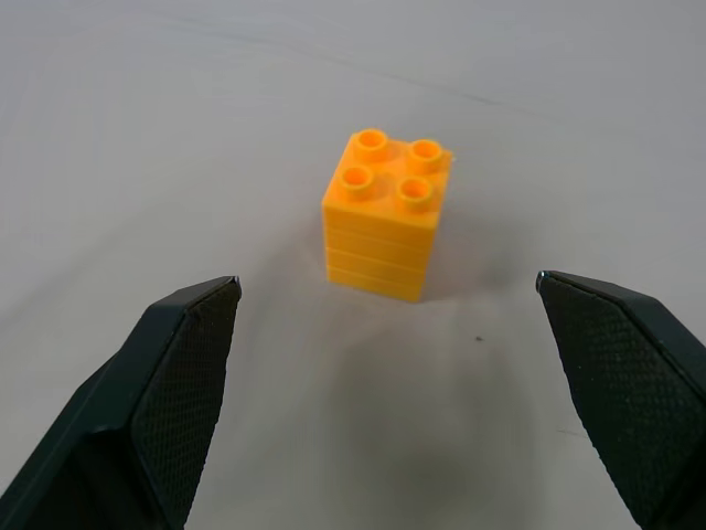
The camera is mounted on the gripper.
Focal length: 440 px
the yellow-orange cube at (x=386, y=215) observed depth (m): 0.120
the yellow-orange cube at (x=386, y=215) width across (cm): 3.3
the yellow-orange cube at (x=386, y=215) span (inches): 2.0
